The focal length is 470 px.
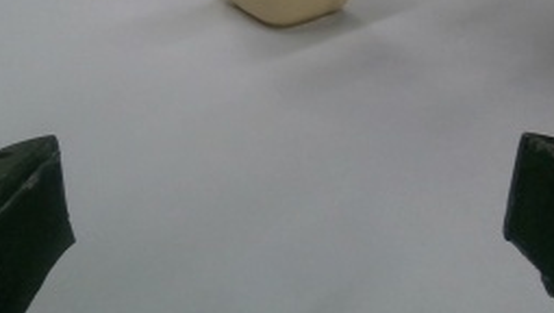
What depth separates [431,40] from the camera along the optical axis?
1.091 feet

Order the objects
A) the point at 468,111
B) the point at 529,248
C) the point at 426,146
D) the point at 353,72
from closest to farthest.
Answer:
the point at 529,248, the point at 426,146, the point at 468,111, the point at 353,72

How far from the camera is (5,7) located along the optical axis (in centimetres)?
32.3

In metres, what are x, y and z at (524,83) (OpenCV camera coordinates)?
(0.151, -0.045, 0.298)

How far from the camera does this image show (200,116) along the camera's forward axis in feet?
0.810

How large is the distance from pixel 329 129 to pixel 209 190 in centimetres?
7.5

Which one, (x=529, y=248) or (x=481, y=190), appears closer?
(x=529, y=248)

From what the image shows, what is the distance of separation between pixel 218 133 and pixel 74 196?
75 mm

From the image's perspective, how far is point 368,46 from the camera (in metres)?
0.319

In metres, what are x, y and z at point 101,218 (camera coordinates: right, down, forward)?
(-0.072, 0.025, 0.191)

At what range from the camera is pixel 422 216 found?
0.682ft

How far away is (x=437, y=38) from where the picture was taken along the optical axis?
33.7 cm

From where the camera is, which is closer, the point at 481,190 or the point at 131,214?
the point at 131,214

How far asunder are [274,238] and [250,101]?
3.71 inches

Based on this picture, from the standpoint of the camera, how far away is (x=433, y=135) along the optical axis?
0.823 feet

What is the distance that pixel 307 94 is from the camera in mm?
270

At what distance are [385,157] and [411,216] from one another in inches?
1.46

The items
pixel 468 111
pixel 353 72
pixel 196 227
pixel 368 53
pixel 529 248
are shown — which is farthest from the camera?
pixel 368 53

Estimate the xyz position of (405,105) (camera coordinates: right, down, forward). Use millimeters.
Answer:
(71, -29, 270)

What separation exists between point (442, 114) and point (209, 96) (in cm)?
12.9

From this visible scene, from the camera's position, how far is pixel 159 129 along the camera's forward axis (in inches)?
9.29
